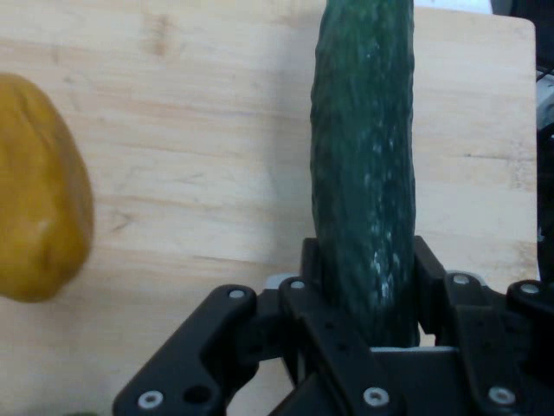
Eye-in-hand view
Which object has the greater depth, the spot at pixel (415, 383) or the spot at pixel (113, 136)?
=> spot at pixel (113, 136)
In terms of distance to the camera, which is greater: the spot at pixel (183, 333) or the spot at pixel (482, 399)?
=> spot at pixel (183, 333)
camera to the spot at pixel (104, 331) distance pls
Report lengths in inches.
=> 8.7
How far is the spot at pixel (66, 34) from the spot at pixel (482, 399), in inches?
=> 9.6
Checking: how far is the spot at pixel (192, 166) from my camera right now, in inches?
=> 9.4
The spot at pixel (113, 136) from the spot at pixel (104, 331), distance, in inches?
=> 3.4
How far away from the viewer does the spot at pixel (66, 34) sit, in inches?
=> 10.1
